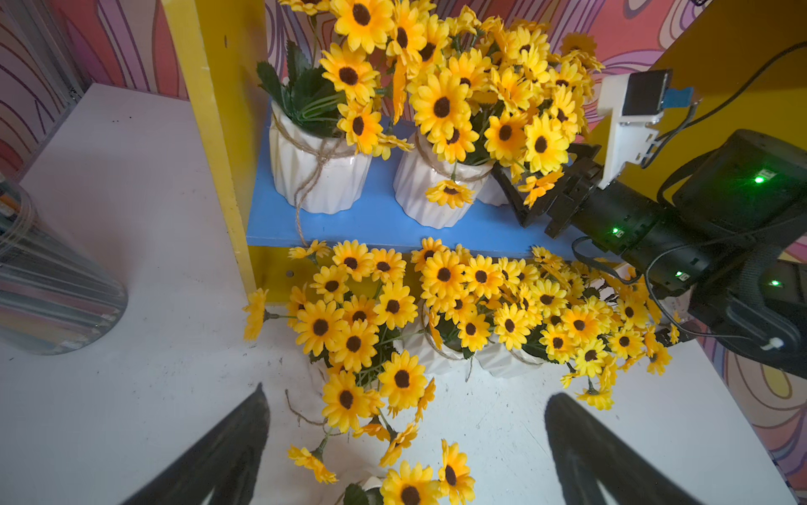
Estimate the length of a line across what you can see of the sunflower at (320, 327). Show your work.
Physical size ~ 2.9 cm
Edge pixels: (304, 308), (331, 340)
Size in the image = sqrt((331 - 304)**2 + (340 - 308)**2) = 42 px
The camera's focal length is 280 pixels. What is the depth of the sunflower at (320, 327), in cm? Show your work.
Distance = focal length * physical size / size in the image = 280 * 2.9 / 42 = 19.3 cm
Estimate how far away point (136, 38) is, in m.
0.421
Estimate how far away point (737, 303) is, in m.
0.212
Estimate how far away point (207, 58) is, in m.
0.130
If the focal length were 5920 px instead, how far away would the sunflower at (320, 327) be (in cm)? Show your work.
Distance = focal length * physical size / size in the image = 5920 * 2.9 / 42 = 408.8 cm
